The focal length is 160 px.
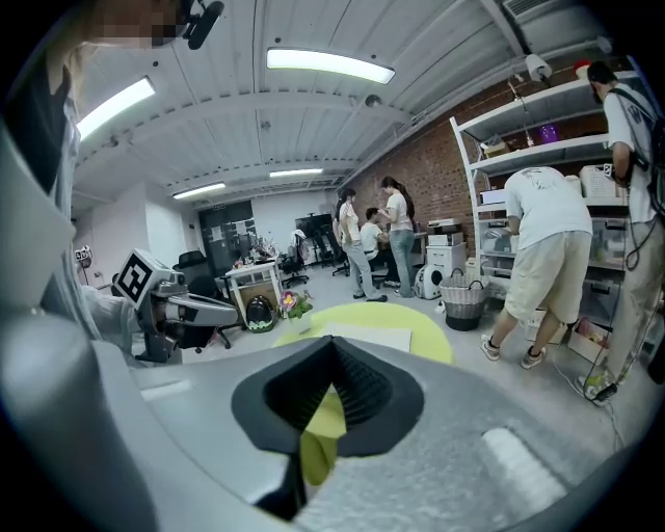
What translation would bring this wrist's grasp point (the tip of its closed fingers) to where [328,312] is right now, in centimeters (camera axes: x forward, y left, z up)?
(49.6, 0.7, -15.3)

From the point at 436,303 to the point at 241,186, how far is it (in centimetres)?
468.7

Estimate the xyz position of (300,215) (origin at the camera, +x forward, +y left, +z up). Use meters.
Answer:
(4.746, 0.987, 1.391)

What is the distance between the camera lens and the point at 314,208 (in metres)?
4.821

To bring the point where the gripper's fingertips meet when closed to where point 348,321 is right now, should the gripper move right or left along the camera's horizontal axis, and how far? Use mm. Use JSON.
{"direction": "right", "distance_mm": 62}

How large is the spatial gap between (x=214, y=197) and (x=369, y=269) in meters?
4.579

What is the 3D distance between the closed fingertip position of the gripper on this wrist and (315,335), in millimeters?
410

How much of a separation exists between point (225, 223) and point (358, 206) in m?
3.999

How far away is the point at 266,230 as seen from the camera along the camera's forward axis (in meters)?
4.475

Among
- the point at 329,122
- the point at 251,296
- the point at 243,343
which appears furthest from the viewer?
the point at 329,122

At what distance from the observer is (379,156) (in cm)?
285.2

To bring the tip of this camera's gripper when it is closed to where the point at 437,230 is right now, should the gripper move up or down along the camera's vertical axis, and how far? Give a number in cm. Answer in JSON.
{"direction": "up", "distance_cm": 47.2}

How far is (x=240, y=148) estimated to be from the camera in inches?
86.43

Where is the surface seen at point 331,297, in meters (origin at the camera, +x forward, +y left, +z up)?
(2.354, 0.007, -0.575)

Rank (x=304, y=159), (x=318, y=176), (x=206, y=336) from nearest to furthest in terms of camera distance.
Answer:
(x=206, y=336) < (x=304, y=159) < (x=318, y=176)

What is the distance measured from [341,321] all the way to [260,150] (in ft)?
10.822

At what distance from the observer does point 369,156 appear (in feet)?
10.628

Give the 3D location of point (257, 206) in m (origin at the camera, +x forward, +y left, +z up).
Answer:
(4.335, 2.268, 1.624)

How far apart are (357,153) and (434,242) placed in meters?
2.847

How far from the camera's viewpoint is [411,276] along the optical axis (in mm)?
1908

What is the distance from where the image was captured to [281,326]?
5.617ft

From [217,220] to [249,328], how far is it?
13.555 feet

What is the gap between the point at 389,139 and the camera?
252.2 centimetres

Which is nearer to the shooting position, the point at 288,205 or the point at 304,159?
the point at 304,159

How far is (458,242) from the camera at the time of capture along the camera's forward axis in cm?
165.6

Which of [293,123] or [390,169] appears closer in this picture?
[293,123]

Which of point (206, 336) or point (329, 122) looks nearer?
point (206, 336)
